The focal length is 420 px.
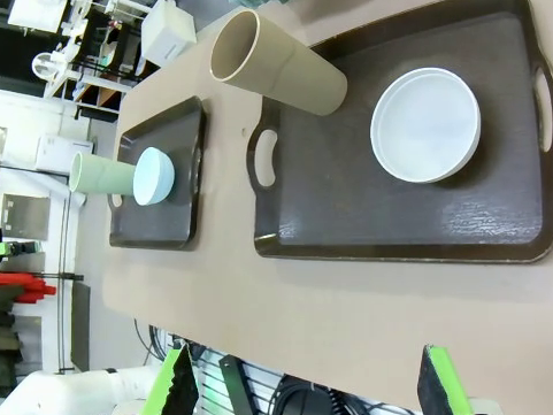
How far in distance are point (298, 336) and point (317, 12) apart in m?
0.501

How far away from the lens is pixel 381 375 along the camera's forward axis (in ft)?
1.521

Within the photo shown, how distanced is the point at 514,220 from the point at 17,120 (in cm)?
430.4

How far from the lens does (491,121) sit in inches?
15.05

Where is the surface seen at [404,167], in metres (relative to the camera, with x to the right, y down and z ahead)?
(0.132, -0.043, 0.423)

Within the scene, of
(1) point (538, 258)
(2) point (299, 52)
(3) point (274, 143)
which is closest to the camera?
(1) point (538, 258)

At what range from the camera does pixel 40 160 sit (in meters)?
3.608

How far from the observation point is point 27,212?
361.1cm

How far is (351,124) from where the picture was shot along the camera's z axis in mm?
540

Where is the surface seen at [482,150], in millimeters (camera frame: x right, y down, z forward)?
(208, -61, 388)

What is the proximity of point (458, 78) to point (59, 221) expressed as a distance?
4146 mm

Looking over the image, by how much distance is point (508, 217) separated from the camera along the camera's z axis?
36.1 cm

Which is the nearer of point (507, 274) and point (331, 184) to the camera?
point (507, 274)

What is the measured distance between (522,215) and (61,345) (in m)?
4.218

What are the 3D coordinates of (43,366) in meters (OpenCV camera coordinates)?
(-2.305, 1.505, 3.460)

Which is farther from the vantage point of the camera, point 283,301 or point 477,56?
point 283,301

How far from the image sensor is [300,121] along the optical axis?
62.1 cm

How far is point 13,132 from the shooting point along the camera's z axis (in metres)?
3.505

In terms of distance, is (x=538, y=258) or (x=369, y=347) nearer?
(x=538, y=258)

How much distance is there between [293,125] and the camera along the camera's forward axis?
0.631 m

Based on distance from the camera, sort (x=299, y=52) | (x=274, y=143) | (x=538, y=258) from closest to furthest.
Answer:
1. (x=538, y=258)
2. (x=299, y=52)
3. (x=274, y=143)

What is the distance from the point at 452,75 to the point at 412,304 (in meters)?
0.250

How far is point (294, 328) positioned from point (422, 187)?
0.284 metres
